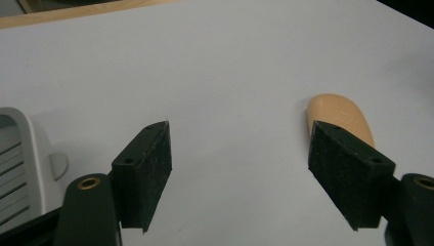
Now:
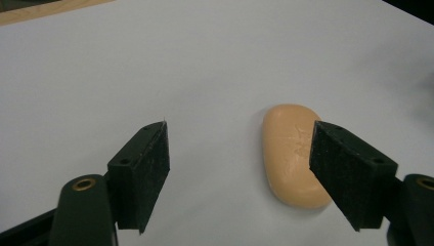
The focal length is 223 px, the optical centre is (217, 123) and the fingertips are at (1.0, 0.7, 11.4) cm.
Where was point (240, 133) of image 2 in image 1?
[285, 119]
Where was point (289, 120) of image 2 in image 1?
[330, 109]
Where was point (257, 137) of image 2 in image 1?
[303, 124]
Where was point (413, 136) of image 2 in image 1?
out of view
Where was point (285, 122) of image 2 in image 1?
[328, 109]
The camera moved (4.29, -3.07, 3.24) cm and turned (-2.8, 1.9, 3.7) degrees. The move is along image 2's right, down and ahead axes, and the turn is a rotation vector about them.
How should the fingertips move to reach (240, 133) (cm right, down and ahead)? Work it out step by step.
Same point in image 1: (285, 119)
Lens distortion: small
Corrected for the turn = (285, 119) rotated by (2.8, -1.9, -3.7) degrees = (276, 104)
Parallax in x = 276 - 240 = 36 px
Pixels from centre = 276 - 217 = 59 px
Depth = (focal length * move right - pixels from centre * move ahead) / parallax = (223 * 4.29 - 59 * 3.24) / 36 = (956.67 - 191.16) / 36 = 765.51 / 36 = 21.3 cm
Right of the camera = (x - centre x) * depth / focal length = (240 - 217) * 21.3 / 223 = 2.2 cm
Down from the camera = (y - centre y) * depth / focal length = (133 - 123) * 21.3 / 223 = 1.0 cm
Offset = (right, down, depth) - fingertips = (2.2, 1.0, 21.3) - (1.0, 0.7, 11.4) = (1.2, 0.3, 9.9) cm
Between the fingers? no
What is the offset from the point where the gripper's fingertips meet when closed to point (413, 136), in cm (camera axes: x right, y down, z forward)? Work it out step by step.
Same point in image 1: out of view, so can't triangulate
Depth ~ 21.6 cm
Right of the camera ~ 19.2 cm
Down from the camera ~ 1.3 cm
Offset = (right, down, depth) - fingertips = (19.2, 1.3, 21.6) - (1.0, 0.7, 11.4) = (18.2, 0.6, 10.2) cm
Between the fingers? no
